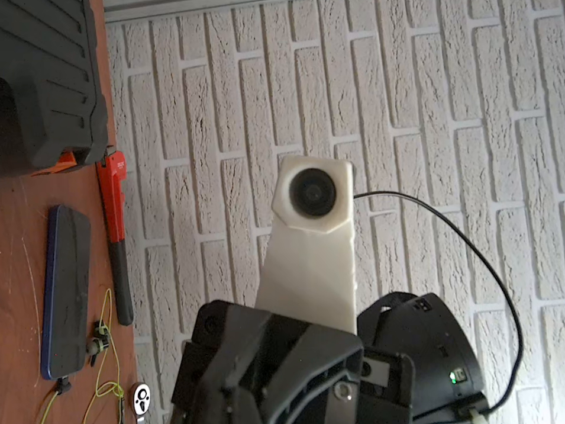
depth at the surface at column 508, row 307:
657 millimetres
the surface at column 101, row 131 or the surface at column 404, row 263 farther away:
The surface at column 404, row 263
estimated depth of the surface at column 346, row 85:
638 millimetres
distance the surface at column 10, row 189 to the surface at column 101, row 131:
84 millimetres
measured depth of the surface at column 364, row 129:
643 millimetres
